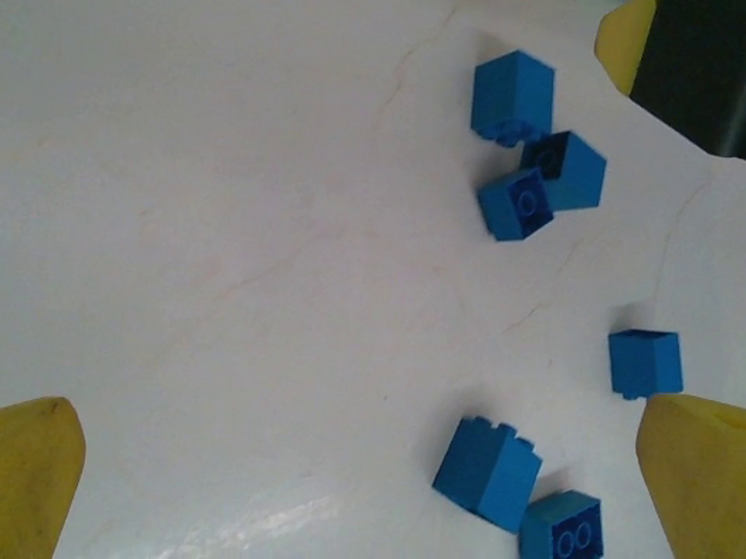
I'm about to grab the blue lego located at (488, 467). How wide is it? 4.3 cm.
